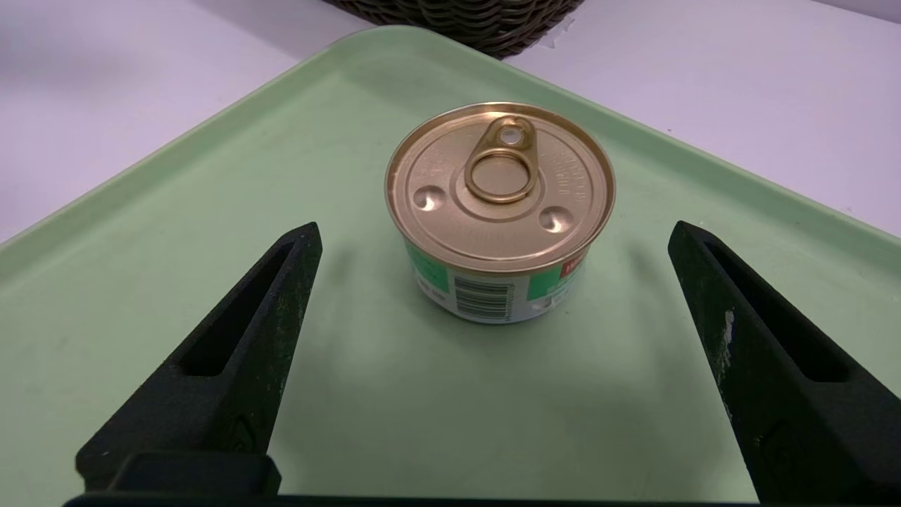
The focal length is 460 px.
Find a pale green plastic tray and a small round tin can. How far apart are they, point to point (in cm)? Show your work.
Pale green plastic tray: pixel (555, 407), depth: about 13.2 cm
Small round tin can: pixel (502, 187), depth: about 13.7 cm
Offset across the image: about 6.6 cm
Depth offset = 13.7 - 13.2 = 0.5 cm
Distance = sqrt(offset across the image^2 + depth offset^2) = sqrt(6.6^2 + 0.5^2) = 6.6 cm
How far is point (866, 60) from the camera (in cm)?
21.9
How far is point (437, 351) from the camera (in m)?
0.144
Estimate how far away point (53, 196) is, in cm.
19.4
